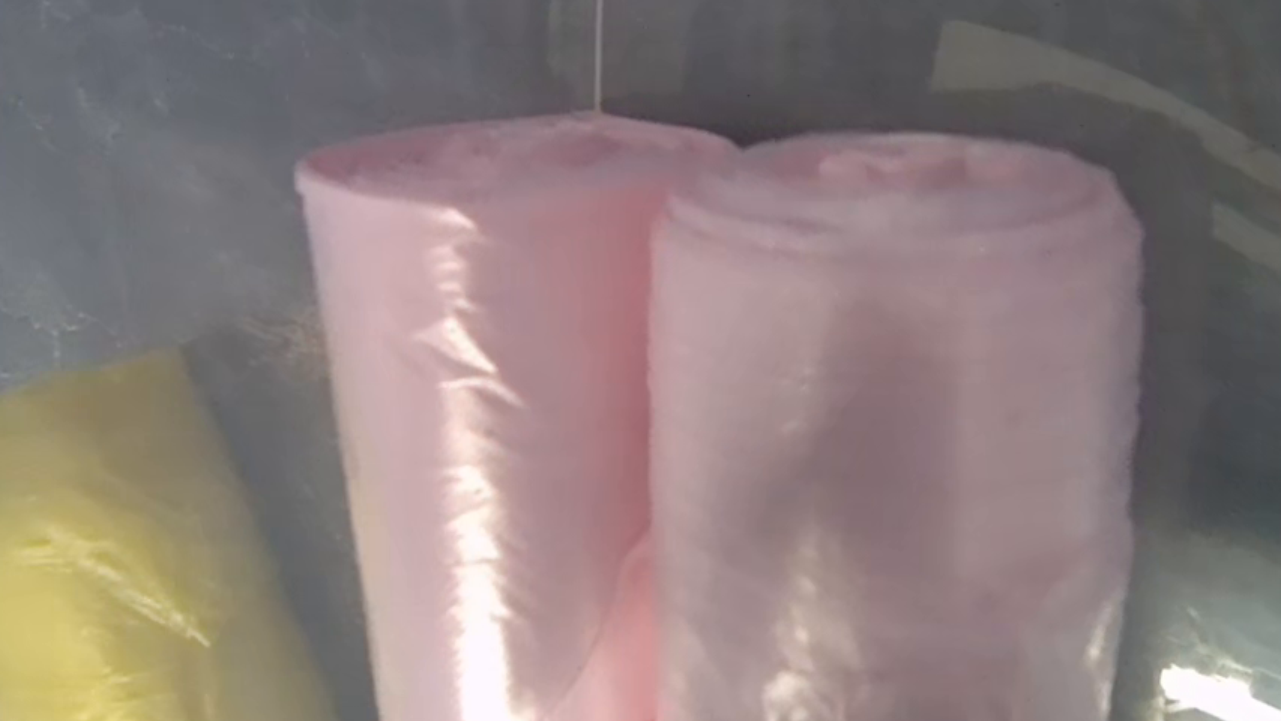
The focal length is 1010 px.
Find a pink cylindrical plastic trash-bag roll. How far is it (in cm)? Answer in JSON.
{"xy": [822, 624], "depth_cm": 8.5}
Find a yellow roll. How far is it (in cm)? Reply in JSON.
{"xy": [81, 524], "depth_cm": 16.6}
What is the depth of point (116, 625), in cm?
16.8
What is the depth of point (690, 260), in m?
0.086
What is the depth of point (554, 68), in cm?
13.9
